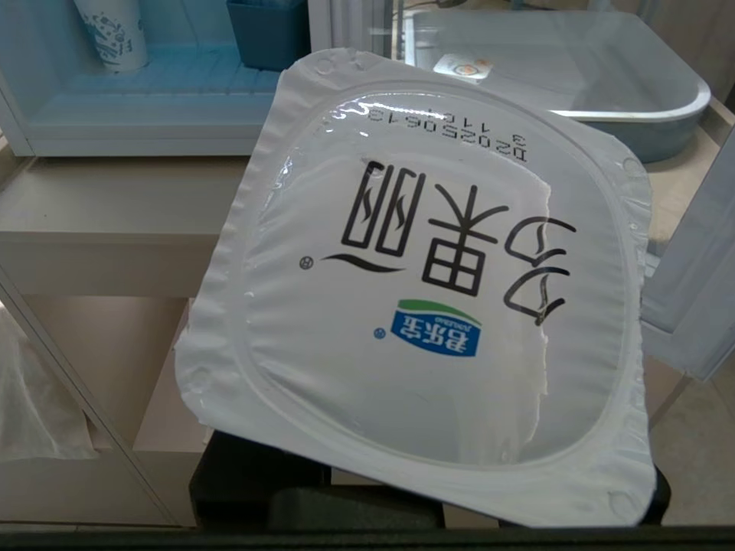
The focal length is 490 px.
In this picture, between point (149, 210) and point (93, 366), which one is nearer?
point (149, 210)

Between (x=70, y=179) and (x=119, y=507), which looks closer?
(x=70, y=179)

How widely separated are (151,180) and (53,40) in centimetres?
20.3

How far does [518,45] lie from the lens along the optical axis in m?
0.782

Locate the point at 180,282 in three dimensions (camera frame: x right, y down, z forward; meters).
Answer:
(-0.200, 0.008, 0.523)

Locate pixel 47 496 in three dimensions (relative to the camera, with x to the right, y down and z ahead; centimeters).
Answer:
(-65.1, 44.8, 97.9)

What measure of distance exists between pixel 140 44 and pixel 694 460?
1486mm

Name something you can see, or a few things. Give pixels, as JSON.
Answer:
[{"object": "cup", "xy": [423, 306]}]

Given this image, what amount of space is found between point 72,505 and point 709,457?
150.3cm

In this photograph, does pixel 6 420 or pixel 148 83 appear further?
pixel 6 420

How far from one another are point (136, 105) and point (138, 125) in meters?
0.040

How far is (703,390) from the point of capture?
1.373 meters

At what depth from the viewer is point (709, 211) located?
0.913 ft

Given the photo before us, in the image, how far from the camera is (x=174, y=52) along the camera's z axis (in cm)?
63.9

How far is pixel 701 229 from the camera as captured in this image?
28.7cm

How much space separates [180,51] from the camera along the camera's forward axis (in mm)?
639

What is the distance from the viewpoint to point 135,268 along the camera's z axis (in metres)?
0.509

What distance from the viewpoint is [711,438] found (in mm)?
1292
